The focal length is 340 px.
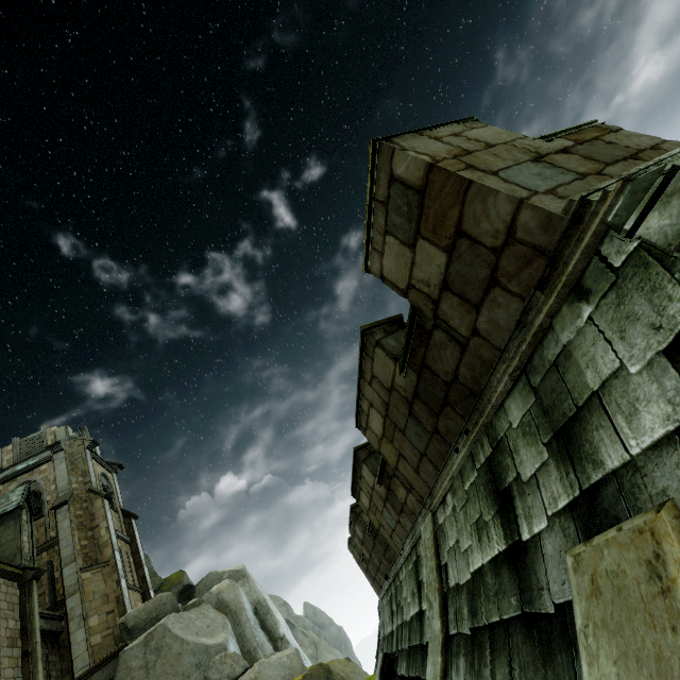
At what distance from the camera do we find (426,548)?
4.90m

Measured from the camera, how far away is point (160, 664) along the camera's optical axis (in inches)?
604

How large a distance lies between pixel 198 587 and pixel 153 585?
10.6 ft

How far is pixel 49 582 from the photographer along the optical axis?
1866 centimetres

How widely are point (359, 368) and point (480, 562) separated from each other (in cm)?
290

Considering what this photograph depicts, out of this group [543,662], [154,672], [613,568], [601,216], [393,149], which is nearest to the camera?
[613,568]

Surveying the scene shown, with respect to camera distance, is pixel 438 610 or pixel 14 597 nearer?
pixel 438 610

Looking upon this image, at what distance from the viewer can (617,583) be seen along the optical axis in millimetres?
1428

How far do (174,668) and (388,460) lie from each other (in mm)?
17713

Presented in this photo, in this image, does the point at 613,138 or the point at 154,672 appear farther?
the point at 154,672

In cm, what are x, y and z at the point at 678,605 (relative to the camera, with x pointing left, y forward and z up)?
(-114, 114, -89)

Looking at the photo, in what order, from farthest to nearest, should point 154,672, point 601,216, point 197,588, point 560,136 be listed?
point 197,588, point 154,672, point 560,136, point 601,216

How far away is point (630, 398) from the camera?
1.52 m

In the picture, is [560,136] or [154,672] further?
[154,672]

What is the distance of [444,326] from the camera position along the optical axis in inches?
128

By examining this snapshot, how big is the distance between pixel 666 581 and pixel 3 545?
2529cm

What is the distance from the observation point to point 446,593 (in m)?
4.06

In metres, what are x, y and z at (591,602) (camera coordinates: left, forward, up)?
(-1.15, 1.56, -1.21)

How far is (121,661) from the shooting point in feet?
51.0

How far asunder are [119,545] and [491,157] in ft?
97.5

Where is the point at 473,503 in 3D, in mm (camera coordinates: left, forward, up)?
(-1305, 3328, -1596)

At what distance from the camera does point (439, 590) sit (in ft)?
13.7

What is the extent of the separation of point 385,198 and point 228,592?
26099mm
